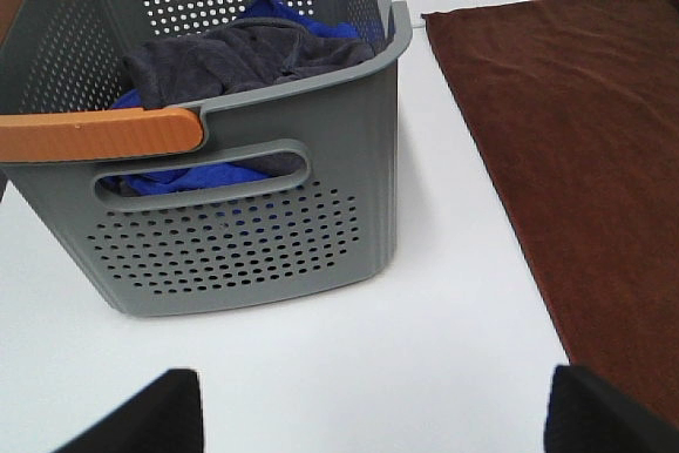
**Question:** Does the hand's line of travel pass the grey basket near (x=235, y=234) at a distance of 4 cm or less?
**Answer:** No

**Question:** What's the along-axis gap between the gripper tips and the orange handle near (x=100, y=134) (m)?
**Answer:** 0.195 m

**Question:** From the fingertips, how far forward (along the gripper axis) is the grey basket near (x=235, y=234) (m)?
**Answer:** 0.254 m

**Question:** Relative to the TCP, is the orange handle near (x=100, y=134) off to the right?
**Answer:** No

